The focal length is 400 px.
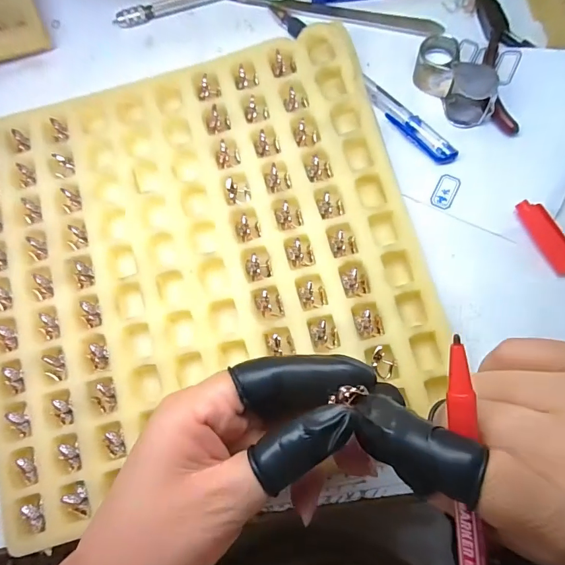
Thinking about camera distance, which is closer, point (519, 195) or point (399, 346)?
point (399, 346)

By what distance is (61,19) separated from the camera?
305 mm

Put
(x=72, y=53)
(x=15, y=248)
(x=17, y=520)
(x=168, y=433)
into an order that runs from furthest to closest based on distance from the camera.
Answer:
1. (x=72, y=53)
2. (x=15, y=248)
3. (x=17, y=520)
4. (x=168, y=433)

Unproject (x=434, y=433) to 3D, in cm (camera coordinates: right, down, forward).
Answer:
(4.9, 4.9, 12.5)

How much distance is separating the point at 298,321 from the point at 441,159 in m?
0.136

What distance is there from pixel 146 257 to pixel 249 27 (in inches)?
7.07

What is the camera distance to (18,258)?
24.3 cm

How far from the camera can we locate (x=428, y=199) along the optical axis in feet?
0.823

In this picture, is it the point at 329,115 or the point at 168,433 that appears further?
the point at 329,115

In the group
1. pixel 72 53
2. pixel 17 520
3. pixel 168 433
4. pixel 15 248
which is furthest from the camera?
pixel 72 53

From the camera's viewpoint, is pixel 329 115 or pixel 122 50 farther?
pixel 122 50

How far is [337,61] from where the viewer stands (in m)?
0.257

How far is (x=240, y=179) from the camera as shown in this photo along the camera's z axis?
0.814ft

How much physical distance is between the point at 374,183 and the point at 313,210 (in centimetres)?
4.0

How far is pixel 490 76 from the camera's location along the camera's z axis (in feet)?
0.806

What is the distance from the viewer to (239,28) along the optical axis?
293 millimetres

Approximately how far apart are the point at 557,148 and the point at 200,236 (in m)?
0.221

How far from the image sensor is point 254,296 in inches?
8.97

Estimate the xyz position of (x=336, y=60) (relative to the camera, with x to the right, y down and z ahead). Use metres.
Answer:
(0.033, -0.135, 0.257)

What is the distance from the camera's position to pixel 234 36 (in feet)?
0.964

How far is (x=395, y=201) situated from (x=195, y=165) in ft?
0.403

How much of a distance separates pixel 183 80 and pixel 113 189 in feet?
0.272

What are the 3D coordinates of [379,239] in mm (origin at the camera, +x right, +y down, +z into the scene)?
(56, -24, 236)
